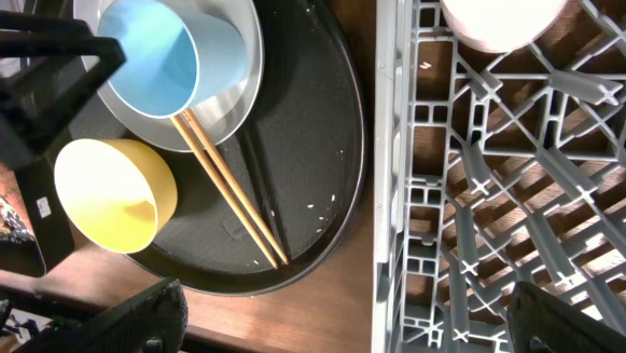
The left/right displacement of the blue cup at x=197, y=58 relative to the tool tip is 3.6 inches to the left.
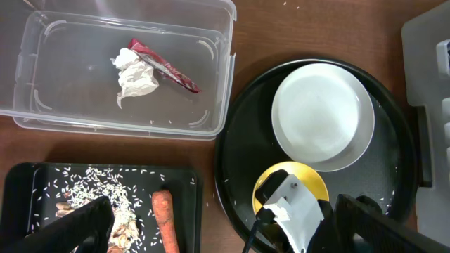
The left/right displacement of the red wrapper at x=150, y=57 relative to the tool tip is 4.5 inches to the left.
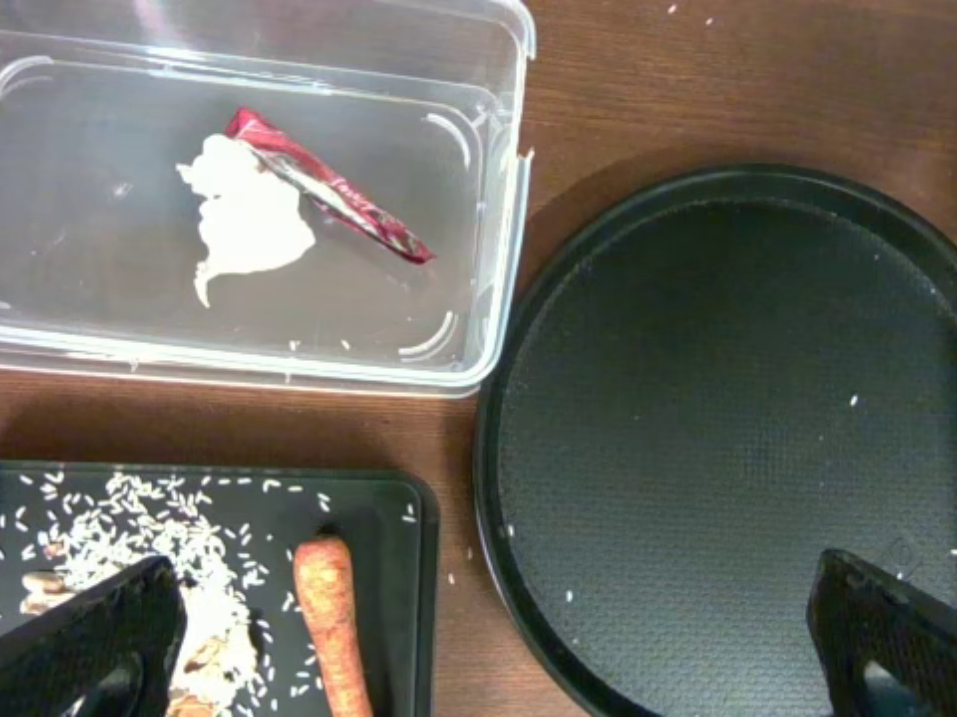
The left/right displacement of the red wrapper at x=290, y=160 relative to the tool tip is 4.5 inches to the left.
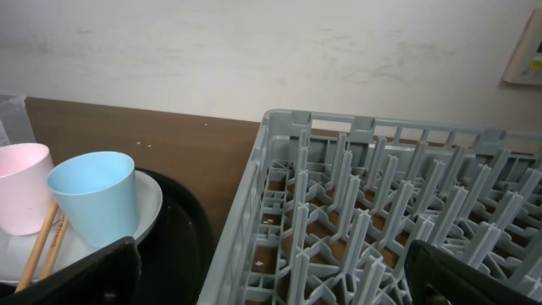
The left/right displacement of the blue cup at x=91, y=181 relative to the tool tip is 7.9 inches to the left.
